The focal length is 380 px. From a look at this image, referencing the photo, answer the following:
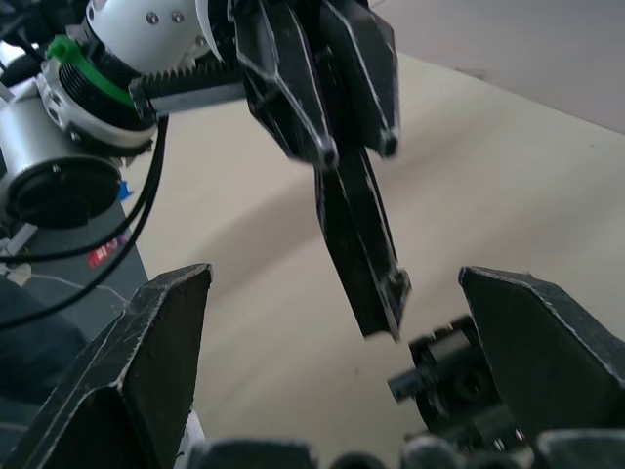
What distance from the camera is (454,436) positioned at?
0.169 m

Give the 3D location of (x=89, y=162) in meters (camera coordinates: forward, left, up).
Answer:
(0.227, 0.135, 0.042)

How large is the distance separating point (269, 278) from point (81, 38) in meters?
0.217

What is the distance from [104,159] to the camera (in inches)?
9.23

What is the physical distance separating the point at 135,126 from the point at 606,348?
0.804 ft

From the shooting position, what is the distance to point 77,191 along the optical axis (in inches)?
9.12

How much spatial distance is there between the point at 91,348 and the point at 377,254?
6.8cm

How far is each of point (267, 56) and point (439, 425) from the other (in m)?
0.171

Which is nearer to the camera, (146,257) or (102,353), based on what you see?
(102,353)

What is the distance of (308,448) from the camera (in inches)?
1.91

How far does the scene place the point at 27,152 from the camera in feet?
0.693

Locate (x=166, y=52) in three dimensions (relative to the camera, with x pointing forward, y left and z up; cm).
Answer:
(20.4, 8.0, 9.7)

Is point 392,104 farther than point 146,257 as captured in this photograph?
No

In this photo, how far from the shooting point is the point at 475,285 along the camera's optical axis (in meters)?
0.098

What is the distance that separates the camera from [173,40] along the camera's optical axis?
20.0 cm

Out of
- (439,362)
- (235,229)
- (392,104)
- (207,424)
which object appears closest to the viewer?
(392,104)

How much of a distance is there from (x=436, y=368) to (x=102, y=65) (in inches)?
9.21

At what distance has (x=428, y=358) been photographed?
18.5 centimetres

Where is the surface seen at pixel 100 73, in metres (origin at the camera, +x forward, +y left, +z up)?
(0.208, 0.118, 0.087)

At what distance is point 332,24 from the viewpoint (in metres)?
0.095

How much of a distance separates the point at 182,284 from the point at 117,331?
1.9 centimetres

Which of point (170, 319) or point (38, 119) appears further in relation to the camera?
point (38, 119)

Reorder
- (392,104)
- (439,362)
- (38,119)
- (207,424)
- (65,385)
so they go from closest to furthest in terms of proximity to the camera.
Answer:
(65,385), (392,104), (439,362), (38,119), (207,424)
